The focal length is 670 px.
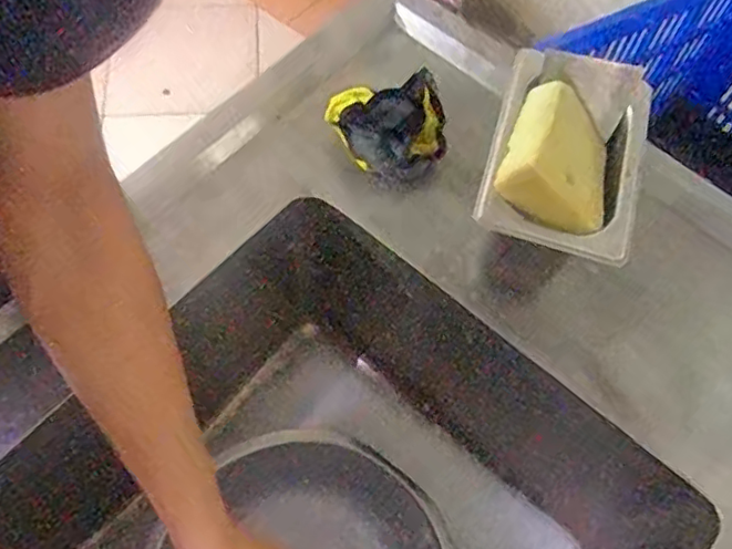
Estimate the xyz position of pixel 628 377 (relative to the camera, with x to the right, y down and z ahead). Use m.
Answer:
(0.227, 0.089, 0.575)

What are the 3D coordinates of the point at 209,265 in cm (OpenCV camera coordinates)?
(-17.1, -1.0, 72.8)

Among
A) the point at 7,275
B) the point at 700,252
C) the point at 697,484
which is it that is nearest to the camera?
the point at 7,275

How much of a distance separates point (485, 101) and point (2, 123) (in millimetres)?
482

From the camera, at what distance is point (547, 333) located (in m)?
0.591

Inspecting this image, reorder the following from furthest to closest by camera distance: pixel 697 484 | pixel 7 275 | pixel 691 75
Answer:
1. pixel 691 75
2. pixel 697 484
3. pixel 7 275

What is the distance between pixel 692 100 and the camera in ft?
4.619

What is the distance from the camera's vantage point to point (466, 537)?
795 mm

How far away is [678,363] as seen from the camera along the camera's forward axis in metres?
0.585

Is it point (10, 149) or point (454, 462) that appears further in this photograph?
point (454, 462)

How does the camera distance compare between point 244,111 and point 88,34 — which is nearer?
point 88,34

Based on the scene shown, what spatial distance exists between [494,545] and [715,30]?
1020 millimetres

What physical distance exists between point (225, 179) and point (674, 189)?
1.490ft

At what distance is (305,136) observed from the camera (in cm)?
71.0

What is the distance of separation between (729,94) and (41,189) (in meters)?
1.368

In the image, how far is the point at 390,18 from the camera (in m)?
0.748

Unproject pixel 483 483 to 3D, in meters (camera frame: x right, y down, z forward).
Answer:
(0.143, 0.255, 0.812)

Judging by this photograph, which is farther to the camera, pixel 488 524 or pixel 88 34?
pixel 488 524

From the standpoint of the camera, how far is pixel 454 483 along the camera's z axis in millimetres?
823

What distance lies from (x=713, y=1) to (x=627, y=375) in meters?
0.930

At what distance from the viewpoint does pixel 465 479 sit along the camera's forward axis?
0.820 meters

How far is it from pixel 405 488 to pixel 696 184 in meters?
0.423

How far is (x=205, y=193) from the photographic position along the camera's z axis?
0.726 metres
